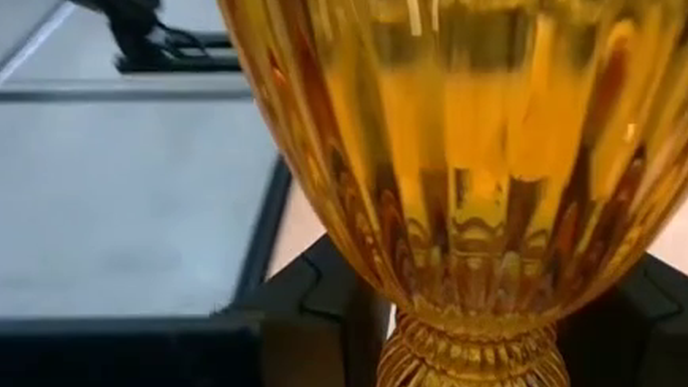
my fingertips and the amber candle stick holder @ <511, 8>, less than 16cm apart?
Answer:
Yep
